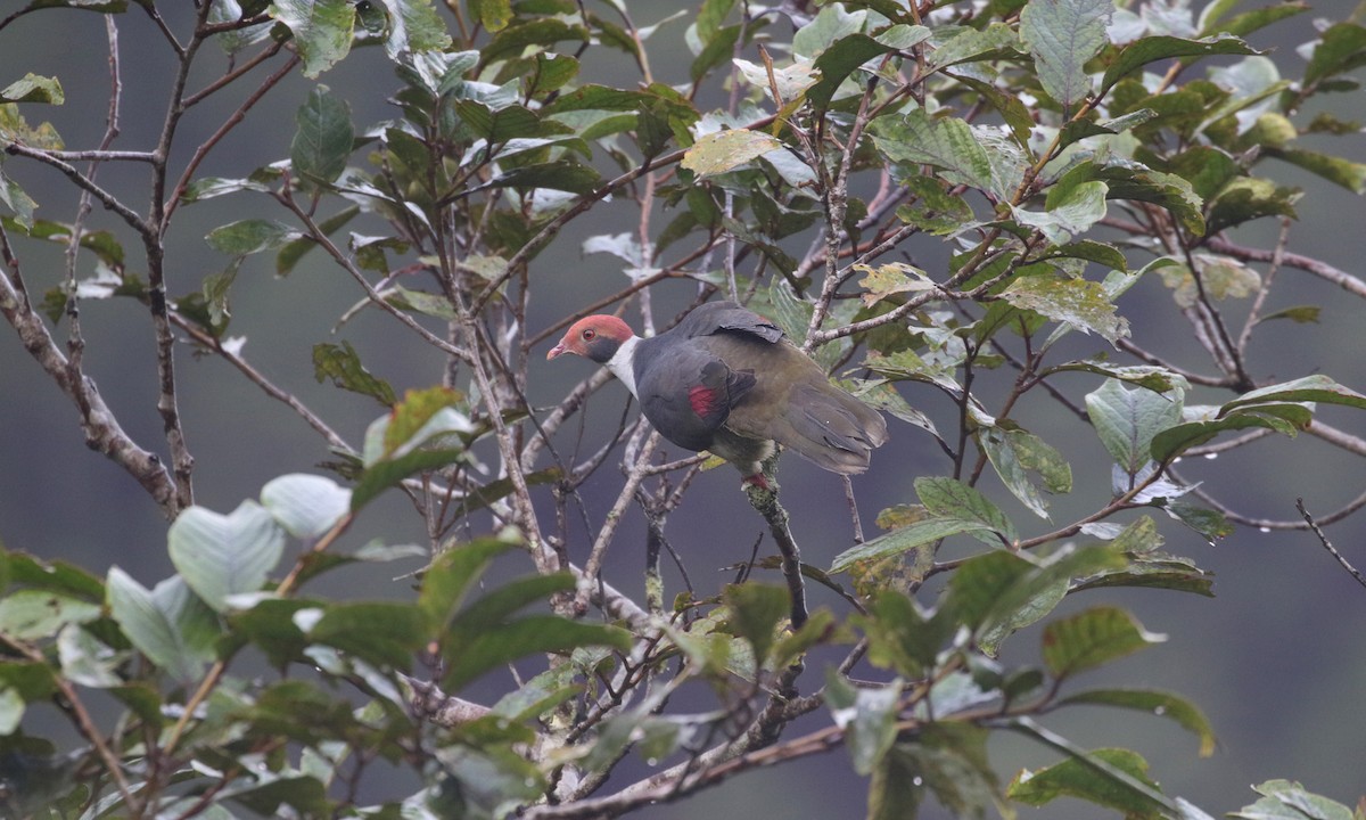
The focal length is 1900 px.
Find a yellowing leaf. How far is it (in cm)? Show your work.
Location: (726, 150)
Edges: (683, 163), (776, 139)
Apparent span = √((776 - 683)² + (163 - 139)²) = 96 px
Actual span ≈ 6.1 cm
Depth = focal length · actual span / apparent span = 1900 · 6.1 / 96 = 120.7 cm
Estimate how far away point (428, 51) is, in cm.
128.3
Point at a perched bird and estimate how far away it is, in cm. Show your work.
Location: (731, 390)
Edges: (569, 329), (881, 442)
Apparent span = √((881 - 569)² + (442 - 329)²) = 332 px
Actual span ≈ 24.7 cm
Depth = focal length · actual span / apparent span = 1900 · 24.7 / 332 = 141.4 cm
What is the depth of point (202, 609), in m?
0.90
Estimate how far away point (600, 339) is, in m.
1.71
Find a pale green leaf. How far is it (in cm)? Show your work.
Location: (1068, 303)
Edges: (1010, 285), (1127, 324)
Apparent span = √((1127 - 1010)² + (324 - 285)²) = 123 px
Actual span ≈ 7.5 cm
Depth = focal length · actual span / apparent span = 1900 · 7.5 / 123 = 115.9 cm
